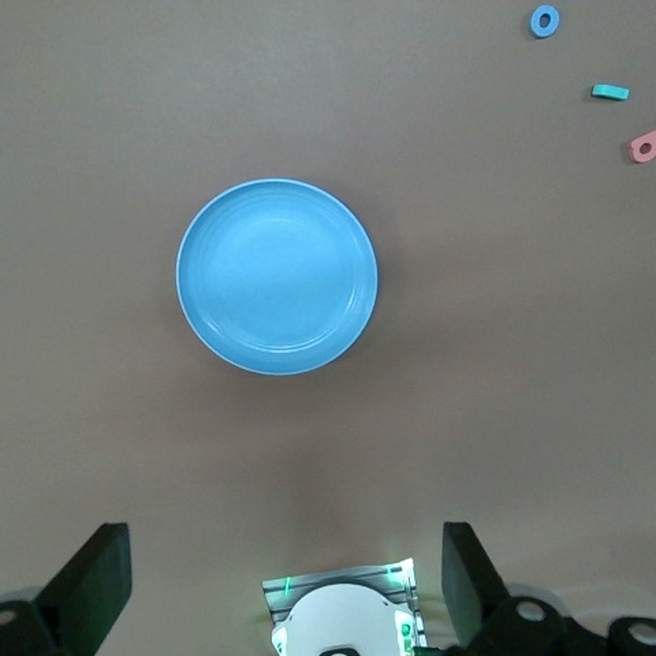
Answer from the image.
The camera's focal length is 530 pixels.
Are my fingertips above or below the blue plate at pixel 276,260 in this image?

below

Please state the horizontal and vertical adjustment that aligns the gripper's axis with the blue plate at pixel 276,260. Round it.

4 cm to the left, 10 cm up

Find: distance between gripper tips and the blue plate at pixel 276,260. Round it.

39 cm

